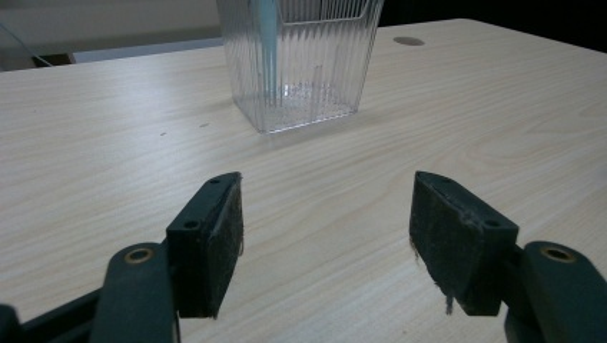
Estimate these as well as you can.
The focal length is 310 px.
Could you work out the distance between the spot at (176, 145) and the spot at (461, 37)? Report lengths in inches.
20.0
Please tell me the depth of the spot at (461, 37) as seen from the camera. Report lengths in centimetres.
52.0
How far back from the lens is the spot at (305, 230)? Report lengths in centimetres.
17.2
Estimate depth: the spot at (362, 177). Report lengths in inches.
8.4
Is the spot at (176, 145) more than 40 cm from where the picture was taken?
No
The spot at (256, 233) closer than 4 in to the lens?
No
